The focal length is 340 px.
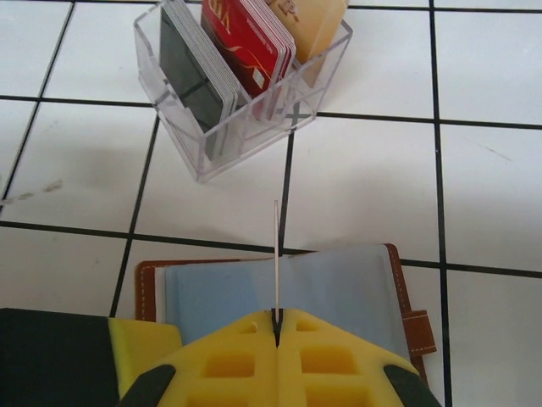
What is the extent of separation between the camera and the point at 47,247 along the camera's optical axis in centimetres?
22.3

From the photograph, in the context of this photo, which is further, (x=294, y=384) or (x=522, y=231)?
(x=522, y=231)

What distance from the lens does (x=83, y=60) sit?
0.881 feet

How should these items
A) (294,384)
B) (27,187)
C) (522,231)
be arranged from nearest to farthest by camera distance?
(294,384), (522,231), (27,187)

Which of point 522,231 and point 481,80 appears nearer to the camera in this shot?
point 522,231

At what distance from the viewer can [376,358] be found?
0.213ft

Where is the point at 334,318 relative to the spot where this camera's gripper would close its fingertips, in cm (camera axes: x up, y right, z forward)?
(-3.0, 3.5, 10.1)

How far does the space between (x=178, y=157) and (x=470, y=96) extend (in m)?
0.21

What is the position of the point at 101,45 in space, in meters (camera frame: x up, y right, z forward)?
(0.132, -0.139, 0.272)

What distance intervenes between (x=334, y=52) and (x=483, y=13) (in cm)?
15.9

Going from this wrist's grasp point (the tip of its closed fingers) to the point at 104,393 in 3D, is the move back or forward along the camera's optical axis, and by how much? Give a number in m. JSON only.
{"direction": "forward", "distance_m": 0.019}

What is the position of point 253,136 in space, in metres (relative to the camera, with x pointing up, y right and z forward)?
(0.045, -0.011, 0.217)

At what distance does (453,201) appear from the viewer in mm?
213

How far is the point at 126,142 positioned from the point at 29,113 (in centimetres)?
8.7

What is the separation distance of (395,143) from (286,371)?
20.0 cm

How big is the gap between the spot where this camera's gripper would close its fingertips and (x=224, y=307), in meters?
0.12

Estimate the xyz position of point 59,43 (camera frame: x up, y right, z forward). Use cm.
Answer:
(13.7, -17.7, 27.7)

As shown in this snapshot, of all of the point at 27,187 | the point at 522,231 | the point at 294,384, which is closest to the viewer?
the point at 294,384

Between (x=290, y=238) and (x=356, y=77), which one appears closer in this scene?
(x=290, y=238)

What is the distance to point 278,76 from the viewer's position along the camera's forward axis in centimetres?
18.7

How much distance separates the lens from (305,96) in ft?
0.68

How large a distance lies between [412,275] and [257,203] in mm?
106

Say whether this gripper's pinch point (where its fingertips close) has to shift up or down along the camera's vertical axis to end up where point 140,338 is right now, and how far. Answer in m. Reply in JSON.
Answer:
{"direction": "down", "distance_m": 0.018}

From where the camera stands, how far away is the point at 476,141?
224 millimetres

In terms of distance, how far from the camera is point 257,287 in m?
0.20

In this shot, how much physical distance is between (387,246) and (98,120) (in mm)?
225

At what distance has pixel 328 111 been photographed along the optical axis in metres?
0.24
